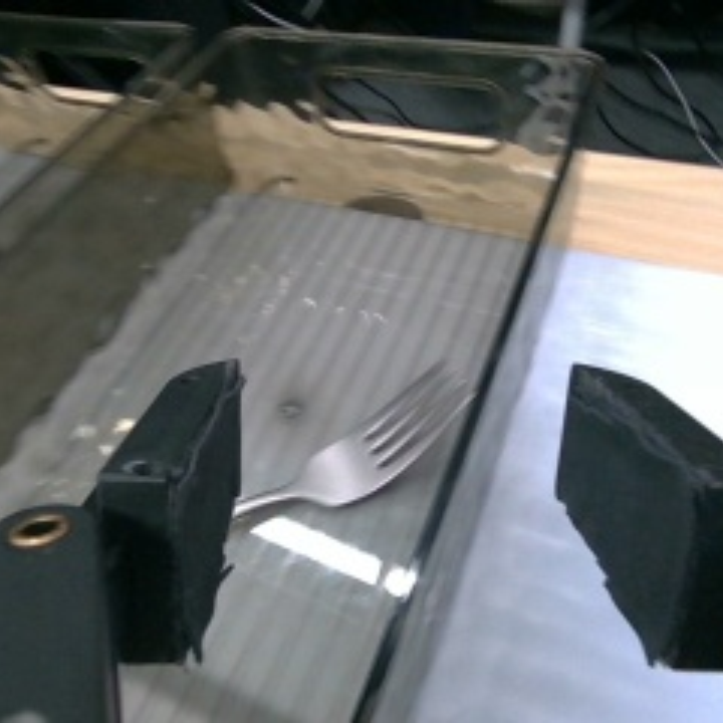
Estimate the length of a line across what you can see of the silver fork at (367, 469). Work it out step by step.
True size ≈ 2.2 cm
Edges: (344, 437), (381, 489)
Size in pixels = sqrt((381 - 344)^2 + (489 - 437)^2) = 64 px
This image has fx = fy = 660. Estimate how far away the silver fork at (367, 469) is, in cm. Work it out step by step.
Depth = focal length * true size / size in pixels = 660 * 2.2 / 64 = 22.7 cm
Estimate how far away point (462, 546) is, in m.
0.184
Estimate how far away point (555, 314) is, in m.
0.250
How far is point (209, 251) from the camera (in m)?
0.302
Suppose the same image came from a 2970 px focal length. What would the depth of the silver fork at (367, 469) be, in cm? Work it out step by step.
Depth = focal length * true size / size in pixels = 2970 * 2.2 / 64 = 102.1 cm
